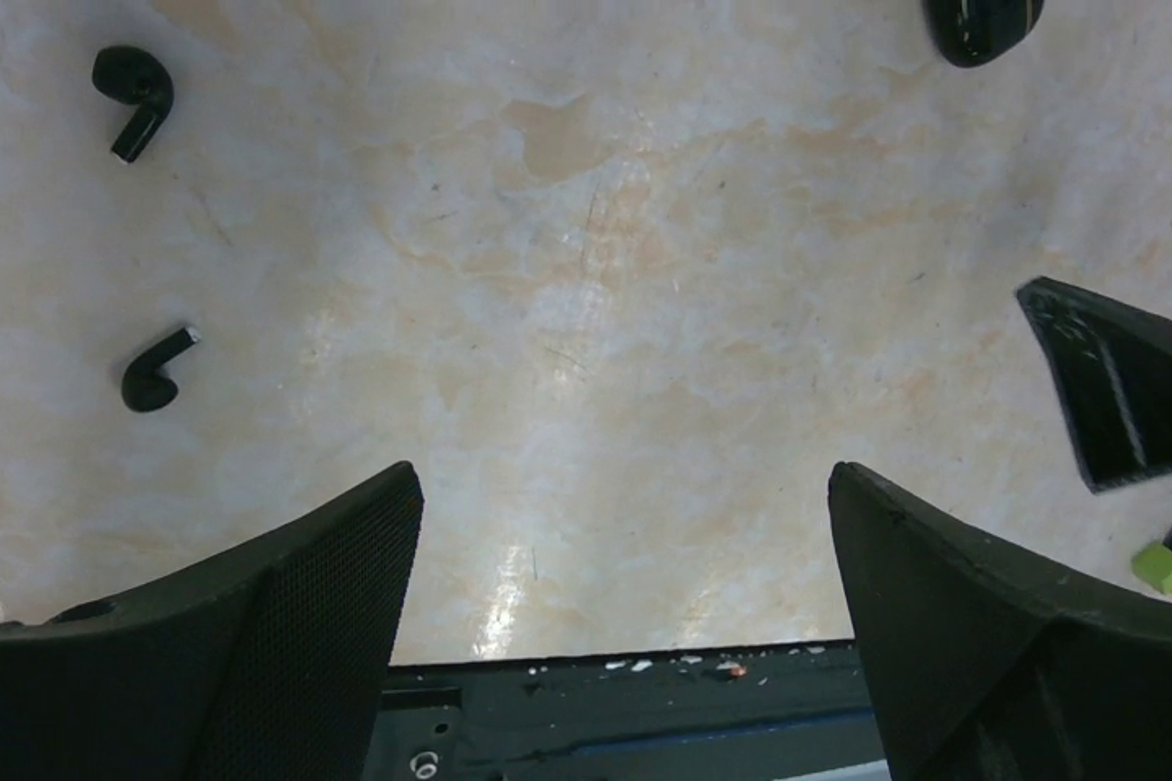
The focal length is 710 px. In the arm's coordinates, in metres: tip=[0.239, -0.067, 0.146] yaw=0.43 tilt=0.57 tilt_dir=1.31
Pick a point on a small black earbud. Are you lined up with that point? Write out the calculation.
Small black earbud: pixel (132, 80)
Spot straight below the gripper: (487, 300)
Error right in the picture ≈ -0.093 m
Error up in the picture ≈ 0.077 m
Picture right, in the arm's axes = (cos(yaw), sin(yaw)) = (cos(0.43), sin(0.43)) = (0.909, 0.417)
Picture up, in the arm's axes = (-sin(yaw), cos(yaw)) = (-0.417, 0.909)
Move = error right * picture right + error up * picture up = -0.093 * (0.909, 0.417) + 0.077 * (-0.417, 0.909) = (-0.117, 0.031) m
Goal = tip + move = (0.239, -0.067) + (-0.117, 0.031) = (0.122, -0.036) m
Length of the move = sqrt((-0.117)^2 + 0.031^2) = 0.121 m
Lined up (within 0.02 m)? 0.121 >= 0.02, so no
